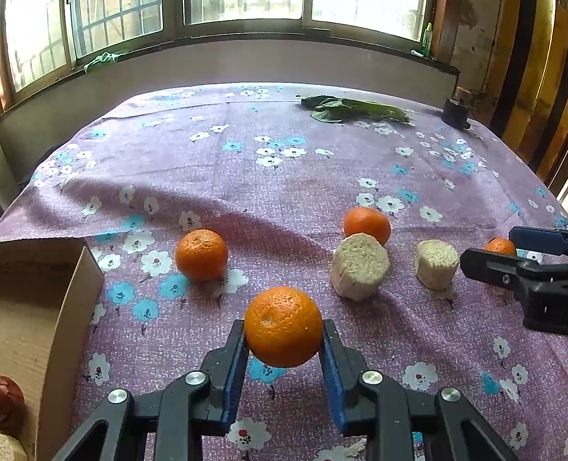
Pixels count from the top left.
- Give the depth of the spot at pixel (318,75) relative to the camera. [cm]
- Roughly 103.6 cm from the viewpoint.
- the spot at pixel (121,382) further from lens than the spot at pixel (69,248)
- no
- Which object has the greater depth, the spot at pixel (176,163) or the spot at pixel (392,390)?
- The spot at pixel (176,163) is deeper.
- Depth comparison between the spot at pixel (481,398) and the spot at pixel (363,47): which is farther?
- the spot at pixel (363,47)
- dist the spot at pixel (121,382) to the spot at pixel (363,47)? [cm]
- Around 130.4 cm, point to point.
